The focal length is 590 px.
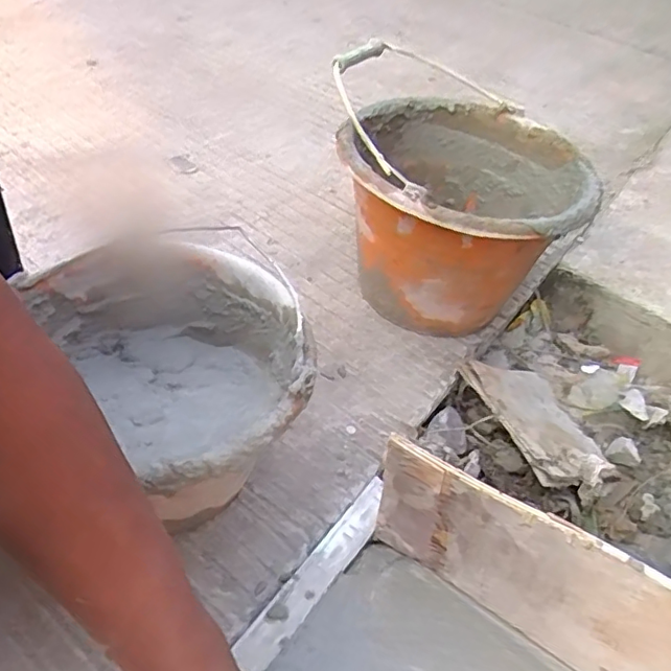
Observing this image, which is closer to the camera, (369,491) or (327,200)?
(369,491)

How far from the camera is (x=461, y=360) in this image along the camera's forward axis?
0.688m

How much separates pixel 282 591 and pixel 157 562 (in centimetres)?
21.3

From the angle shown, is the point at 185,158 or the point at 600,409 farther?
the point at 185,158

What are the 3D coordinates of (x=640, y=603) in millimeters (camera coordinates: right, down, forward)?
(188, 166, 364)

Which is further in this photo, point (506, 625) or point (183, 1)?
point (183, 1)

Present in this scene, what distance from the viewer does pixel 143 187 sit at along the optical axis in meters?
0.867

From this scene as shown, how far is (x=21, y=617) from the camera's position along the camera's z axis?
43.5 centimetres

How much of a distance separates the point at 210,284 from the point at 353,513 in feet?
0.793

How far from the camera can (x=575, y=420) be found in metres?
0.731

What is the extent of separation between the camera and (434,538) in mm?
459

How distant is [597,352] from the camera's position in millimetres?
852

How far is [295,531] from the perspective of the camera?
511 mm

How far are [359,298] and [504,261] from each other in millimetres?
207

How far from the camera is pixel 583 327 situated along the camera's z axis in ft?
2.809

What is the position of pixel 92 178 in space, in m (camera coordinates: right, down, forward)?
(-0.358, -0.232, 0.867)

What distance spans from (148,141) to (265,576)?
2.416 ft

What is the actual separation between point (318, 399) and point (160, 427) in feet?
0.643

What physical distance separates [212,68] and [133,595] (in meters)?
1.104

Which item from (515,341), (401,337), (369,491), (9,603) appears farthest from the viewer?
(515,341)

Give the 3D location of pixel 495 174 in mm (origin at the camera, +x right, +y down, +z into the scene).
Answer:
(205, -207, 753)

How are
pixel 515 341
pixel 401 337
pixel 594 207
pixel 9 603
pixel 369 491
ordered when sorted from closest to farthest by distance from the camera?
pixel 9 603 < pixel 369 491 < pixel 594 207 < pixel 401 337 < pixel 515 341

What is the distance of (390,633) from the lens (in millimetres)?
451
